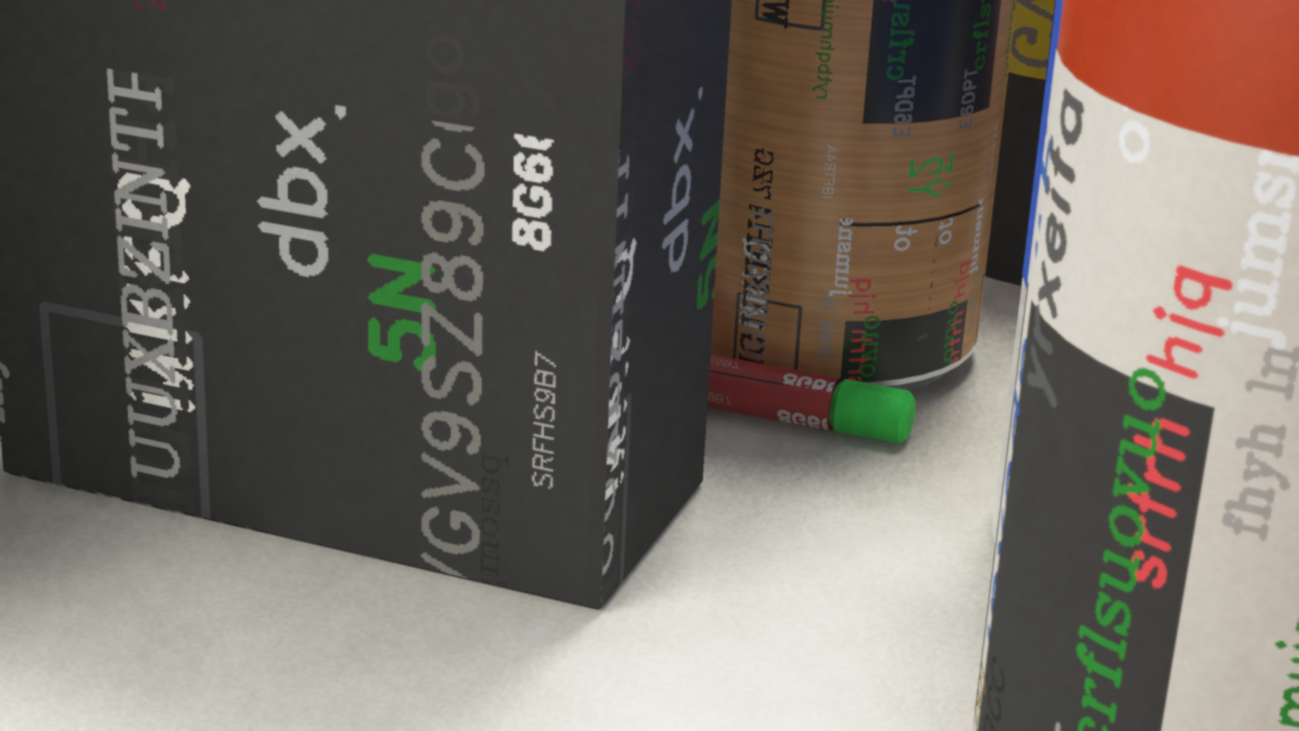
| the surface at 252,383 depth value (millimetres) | 293 |
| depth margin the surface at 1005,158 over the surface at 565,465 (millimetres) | 116 |
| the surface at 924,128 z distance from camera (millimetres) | 332 |
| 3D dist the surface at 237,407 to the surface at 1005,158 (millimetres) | 164 |
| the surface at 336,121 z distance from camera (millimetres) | 273 |
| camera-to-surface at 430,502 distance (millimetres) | 290 |
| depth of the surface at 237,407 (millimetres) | 295 |
